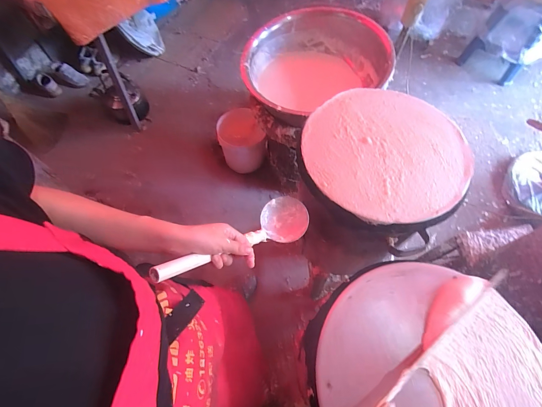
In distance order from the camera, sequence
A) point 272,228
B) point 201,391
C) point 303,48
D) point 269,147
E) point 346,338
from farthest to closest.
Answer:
1. point 269,147
2. point 303,48
3. point 272,228
4. point 346,338
5. point 201,391

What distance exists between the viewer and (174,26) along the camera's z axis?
79.52 inches

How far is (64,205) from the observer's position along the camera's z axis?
36.1 cm

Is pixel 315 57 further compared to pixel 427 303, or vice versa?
pixel 315 57

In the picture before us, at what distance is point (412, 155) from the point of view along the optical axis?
642mm

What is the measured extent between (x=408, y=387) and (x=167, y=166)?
1.54 meters

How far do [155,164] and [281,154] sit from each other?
809mm

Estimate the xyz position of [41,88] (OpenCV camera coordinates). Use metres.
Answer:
(-1.463, -0.729, 1.772)

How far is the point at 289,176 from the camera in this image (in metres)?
1.37

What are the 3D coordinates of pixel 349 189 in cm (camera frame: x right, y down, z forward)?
(16.8, -3.1, 61.0)

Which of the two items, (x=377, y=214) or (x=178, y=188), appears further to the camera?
(x=178, y=188)

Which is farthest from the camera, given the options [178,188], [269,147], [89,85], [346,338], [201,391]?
[89,85]

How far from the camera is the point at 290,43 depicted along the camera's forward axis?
3.821ft

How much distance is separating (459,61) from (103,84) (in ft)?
7.72

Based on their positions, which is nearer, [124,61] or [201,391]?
[201,391]

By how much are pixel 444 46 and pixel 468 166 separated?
1887mm

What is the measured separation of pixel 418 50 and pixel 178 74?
1.68 m

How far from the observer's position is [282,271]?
1344 mm

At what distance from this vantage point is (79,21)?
109.4 cm

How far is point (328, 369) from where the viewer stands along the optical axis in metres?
0.47

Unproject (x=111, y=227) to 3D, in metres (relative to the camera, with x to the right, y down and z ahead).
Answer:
(-0.212, 0.032, 0.373)

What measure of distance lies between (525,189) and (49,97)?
281.2 centimetres

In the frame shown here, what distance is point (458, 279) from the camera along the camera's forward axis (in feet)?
1.69
